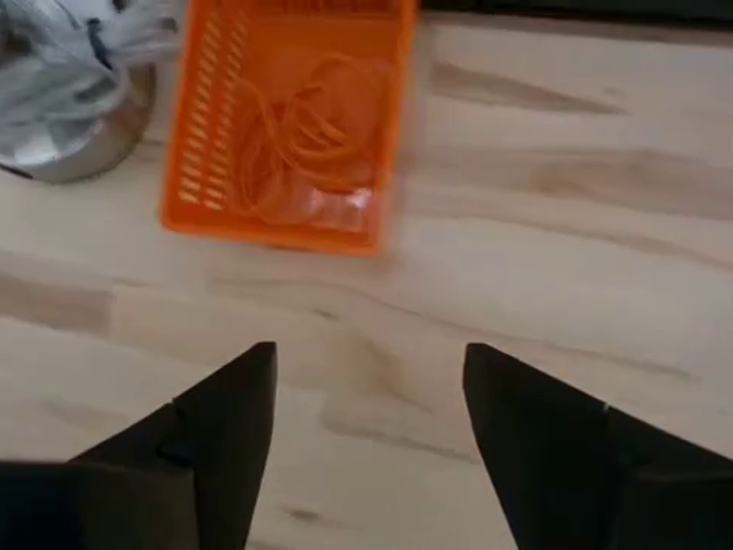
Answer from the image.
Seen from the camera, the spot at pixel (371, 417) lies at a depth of 28.6 centimetres.
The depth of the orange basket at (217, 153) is 27.9 centimetres.
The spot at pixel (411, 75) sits 28.8 centimetres from the camera.
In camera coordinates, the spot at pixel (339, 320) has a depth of 28.9 centimetres.
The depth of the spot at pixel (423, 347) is 28.4 centimetres.
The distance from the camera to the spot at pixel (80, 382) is 30.5 centimetres.
